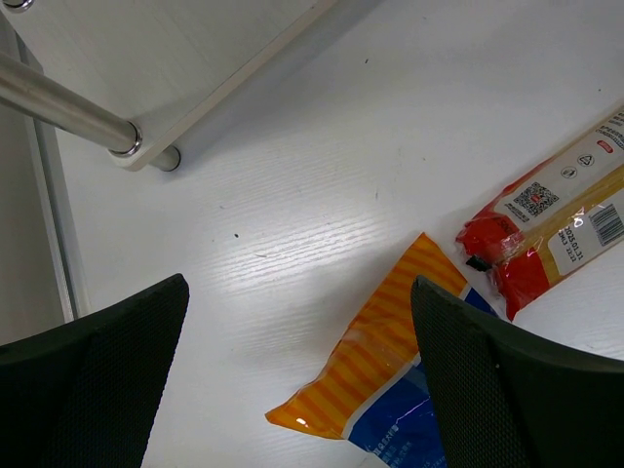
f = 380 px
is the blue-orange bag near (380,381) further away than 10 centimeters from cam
yes
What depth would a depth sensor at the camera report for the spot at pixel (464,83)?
32.7 centimeters
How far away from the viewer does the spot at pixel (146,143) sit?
29.0 centimeters
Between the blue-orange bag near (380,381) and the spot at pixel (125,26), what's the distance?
32.7 centimeters
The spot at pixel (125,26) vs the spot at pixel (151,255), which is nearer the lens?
the spot at pixel (125,26)
